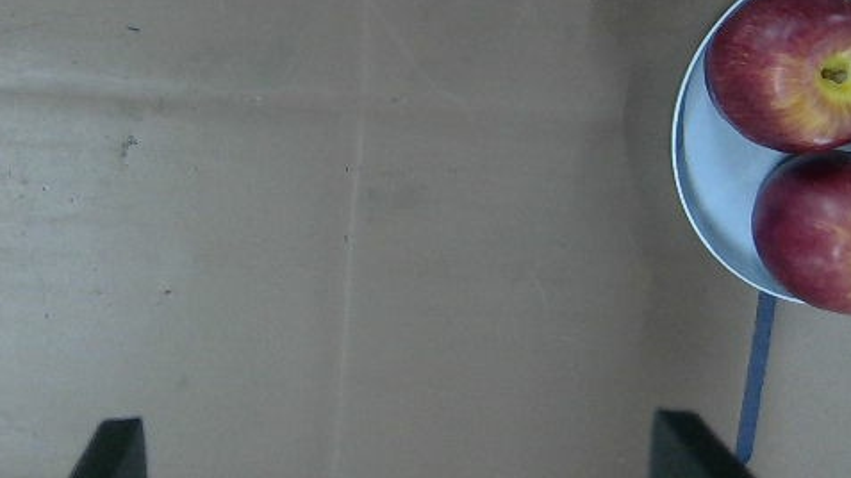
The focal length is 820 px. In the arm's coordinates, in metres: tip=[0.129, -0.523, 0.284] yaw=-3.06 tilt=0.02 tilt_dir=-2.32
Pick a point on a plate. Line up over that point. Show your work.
Plate: at (723, 170)
Spot straight below the gripper: (350, 200)
Offset right in the picture ~ 0.199 m
Offset up in the picture ~ 0.013 m
Picture right, in the arm's axes = (cos(yaw), sin(yaw)) = (cos(-3.06), sin(-3.06)) = (-0.997, -0.082)
Picture up, in the arm's axes = (-sin(yaw), cos(yaw)) = (0.082, -0.997)
Move = offset right * picture right + offset up * picture up = 0.199 * (-0.997, -0.082) + 0.013 * (0.082, -0.997) = (-0.197, -0.029) m
Target = tip + move = (0.129, -0.523) + (-0.197, -0.029) = (-0.068, -0.552) m
Distance to move = sqrt((-0.197)**2 + (-0.029)**2) = 0.199 m
Lined up to begin with (within 0.02 m)? 0.199 >= 0.02, so no
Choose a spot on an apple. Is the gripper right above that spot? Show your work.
Apple: at (801, 63)
Spot straight below the gripper: (350, 200)
Offset right in the picture ~ 0.200 m
Offset up in the picture ~ 0.070 m
Picture right, in the arm's axes = (cos(yaw), sin(yaw)) = (cos(-3.06), sin(-3.06)) = (-0.997, -0.082)
Picture up, in the arm's axes = (-sin(yaw), cos(yaw)) = (0.082, -0.997)
Move = offset right * picture right + offset up * picture up = 0.200 * (-0.997, -0.082) + 0.070 * (0.082, -0.997) = (-0.194, -0.086) m
Target = tip + move = (0.129, -0.523) + (-0.194, -0.086) = (-0.065, -0.609) m
Distance to move = sqrt((-0.194)**2 + (-0.086)**2) = 0.212 m
Lined up (within 0.02 m)? 0.212 >= 0.02, so no
